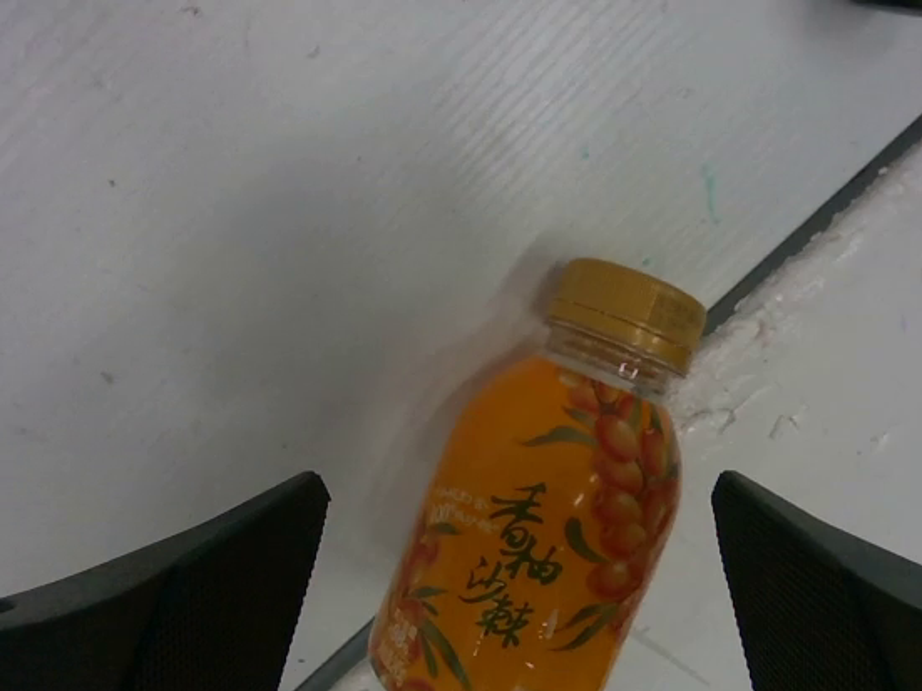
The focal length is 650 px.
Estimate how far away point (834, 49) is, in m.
0.18
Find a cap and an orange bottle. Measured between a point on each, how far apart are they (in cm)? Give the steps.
Cap: at (614, 301), depth ≈ 15.4 cm
Orange bottle: at (544, 522), depth ≈ 14.6 cm
Difference across the image ≈ 5.3 cm
Depth difference = 15.4 − 14.6 = 0.8 cm
Straight-line distance = √(difference across the image² + depth difference²) = √(5.3² + 0.8²) = 5.4 cm
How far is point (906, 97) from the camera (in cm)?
19.4
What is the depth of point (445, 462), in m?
0.16
